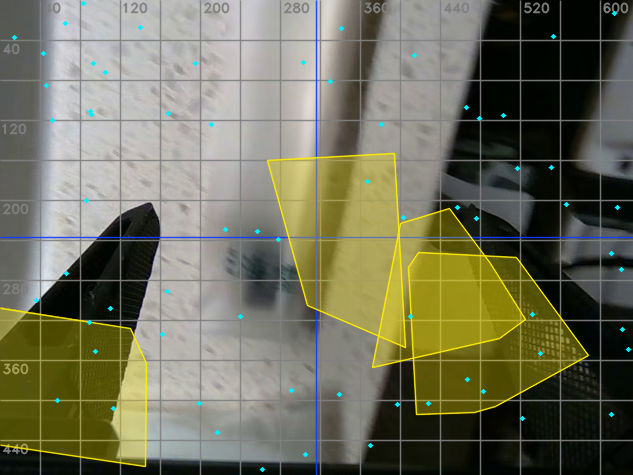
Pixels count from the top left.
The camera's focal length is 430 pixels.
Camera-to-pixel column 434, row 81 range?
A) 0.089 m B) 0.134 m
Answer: B
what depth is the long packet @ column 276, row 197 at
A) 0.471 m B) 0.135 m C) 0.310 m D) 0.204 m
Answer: B
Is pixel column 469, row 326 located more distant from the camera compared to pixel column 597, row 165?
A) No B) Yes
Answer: B
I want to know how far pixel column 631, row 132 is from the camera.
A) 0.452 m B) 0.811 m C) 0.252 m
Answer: C
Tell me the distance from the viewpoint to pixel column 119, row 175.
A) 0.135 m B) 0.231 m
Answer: A
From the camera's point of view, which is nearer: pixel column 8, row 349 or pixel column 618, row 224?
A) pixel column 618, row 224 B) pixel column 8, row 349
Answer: B
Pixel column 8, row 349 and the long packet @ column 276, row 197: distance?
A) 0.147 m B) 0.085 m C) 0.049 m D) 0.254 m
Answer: B
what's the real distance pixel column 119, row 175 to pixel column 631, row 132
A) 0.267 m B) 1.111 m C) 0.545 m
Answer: A
